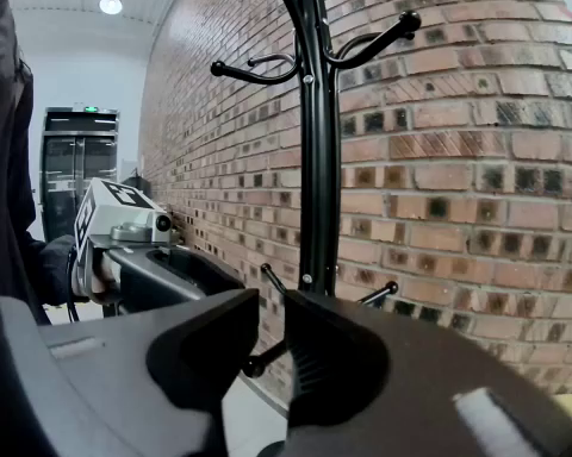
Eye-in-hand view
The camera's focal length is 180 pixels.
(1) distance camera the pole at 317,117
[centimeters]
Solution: approx. 18.2cm
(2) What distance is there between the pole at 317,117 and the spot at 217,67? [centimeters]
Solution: approx. 14.1cm
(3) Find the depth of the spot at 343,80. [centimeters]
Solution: approx. 35.2cm
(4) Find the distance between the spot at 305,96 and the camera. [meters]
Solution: approx. 0.180m
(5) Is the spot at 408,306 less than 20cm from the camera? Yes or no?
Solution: no
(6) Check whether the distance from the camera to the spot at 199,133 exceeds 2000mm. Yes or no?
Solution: no
